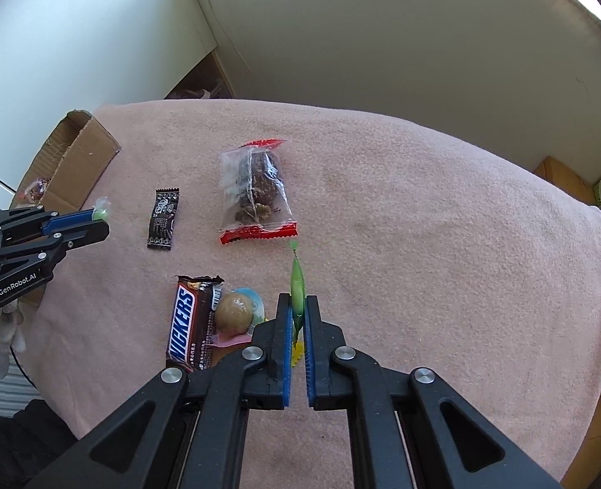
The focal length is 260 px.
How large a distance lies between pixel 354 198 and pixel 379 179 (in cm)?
2.4

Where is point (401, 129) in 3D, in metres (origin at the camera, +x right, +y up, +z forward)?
(0.083, 0.093, 0.184)

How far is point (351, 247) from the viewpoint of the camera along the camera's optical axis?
162mm

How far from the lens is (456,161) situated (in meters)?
0.17

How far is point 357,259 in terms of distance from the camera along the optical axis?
158mm

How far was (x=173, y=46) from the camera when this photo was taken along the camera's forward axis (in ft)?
1.42

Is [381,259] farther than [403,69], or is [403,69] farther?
[403,69]

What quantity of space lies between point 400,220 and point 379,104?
1.747ft

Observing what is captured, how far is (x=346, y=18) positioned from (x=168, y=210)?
51.1 centimetres

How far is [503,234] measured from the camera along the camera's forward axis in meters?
0.14

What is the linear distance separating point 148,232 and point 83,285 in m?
0.10

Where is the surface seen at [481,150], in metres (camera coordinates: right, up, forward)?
(0.156, 0.079, 0.170)

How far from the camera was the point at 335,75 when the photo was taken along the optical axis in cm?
52.1

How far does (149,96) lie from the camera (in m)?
0.45

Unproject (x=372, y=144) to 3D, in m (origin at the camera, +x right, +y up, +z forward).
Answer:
(0.056, 0.077, 0.184)

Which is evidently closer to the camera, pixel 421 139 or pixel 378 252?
pixel 378 252

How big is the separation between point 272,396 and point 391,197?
5.74 inches

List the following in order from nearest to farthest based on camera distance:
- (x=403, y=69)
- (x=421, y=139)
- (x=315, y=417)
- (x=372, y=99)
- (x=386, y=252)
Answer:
(x=315, y=417) → (x=386, y=252) → (x=421, y=139) → (x=403, y=69) → (x=372, y=99)

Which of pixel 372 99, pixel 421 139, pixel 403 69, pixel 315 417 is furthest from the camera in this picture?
pixel 372 99

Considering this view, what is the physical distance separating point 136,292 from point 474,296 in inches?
9.88

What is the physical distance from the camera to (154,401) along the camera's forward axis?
0.05 m

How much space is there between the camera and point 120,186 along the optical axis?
0.22m

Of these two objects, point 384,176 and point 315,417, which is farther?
point 384,176
